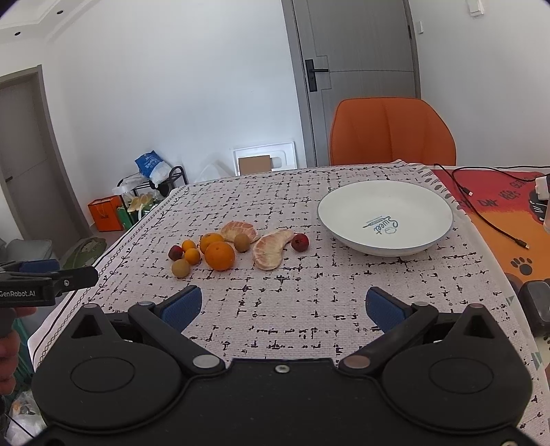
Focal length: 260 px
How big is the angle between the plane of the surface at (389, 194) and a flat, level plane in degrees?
41
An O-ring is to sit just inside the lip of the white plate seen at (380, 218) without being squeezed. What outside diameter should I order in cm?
18.3
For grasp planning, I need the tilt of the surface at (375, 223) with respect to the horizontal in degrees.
0
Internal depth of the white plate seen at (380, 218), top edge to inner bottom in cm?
3.4
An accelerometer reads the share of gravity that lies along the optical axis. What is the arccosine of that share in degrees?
60
